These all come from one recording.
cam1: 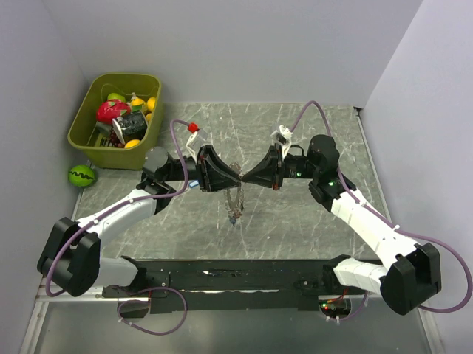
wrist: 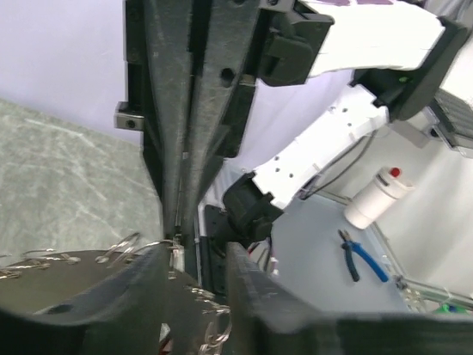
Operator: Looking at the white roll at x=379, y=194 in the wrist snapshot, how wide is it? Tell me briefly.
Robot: Just about 7.9 centimeters.
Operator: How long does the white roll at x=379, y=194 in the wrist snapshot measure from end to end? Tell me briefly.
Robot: Maybe 17.8 centimeters.
